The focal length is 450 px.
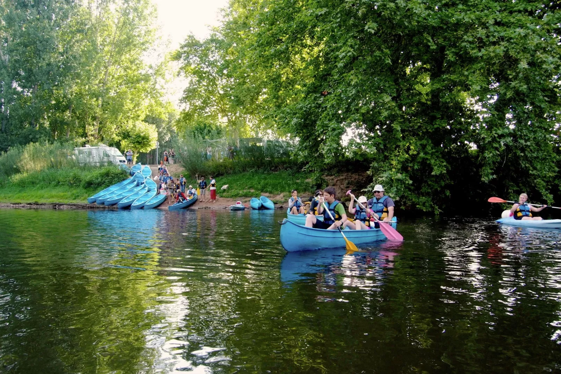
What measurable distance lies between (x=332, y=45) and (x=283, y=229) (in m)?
10.7

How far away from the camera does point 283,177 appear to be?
30172 mm

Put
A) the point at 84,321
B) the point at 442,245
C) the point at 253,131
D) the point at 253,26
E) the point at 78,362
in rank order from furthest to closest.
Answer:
the point at 253,131, the point at 253,26, the point at 442,245, the point at 84,321, the point at 78,362

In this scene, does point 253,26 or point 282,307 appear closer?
point 282,307

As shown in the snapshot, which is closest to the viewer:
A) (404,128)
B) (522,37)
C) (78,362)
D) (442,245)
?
(78,362)

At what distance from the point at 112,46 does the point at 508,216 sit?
39.4 meters

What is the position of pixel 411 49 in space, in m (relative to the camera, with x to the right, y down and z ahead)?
(5.06, -5.32, 17.55)

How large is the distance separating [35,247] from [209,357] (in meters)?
8.74

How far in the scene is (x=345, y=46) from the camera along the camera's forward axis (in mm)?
16375

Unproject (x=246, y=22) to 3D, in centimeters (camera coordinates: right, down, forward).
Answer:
(-230, -1122, 3089)

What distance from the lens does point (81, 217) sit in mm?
21000

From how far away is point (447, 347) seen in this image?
464cm

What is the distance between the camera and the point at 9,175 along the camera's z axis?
35875 mm

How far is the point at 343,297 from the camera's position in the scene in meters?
6.50

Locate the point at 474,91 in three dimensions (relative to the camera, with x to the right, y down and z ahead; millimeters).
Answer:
(6601, -3256, 15398)

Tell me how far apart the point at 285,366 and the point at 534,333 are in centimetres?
292

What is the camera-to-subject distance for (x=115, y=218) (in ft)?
66.8

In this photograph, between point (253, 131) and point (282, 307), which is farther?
point (253, 131)

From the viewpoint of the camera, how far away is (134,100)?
46375 millimetres

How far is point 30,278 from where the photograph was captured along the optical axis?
7719mm

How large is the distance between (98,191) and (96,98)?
1496cm

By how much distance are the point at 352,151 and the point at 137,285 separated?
1112 centimetres
